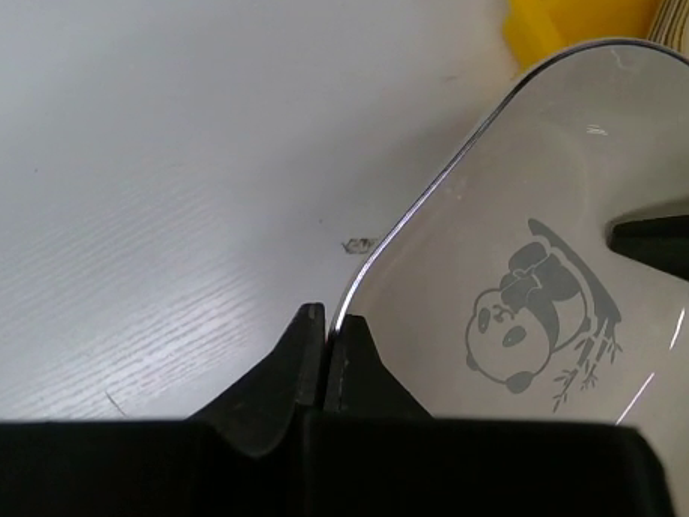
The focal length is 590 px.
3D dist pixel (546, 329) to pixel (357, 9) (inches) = 10
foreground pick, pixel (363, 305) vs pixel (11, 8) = pixel (363, 305)
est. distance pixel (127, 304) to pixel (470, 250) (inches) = 9
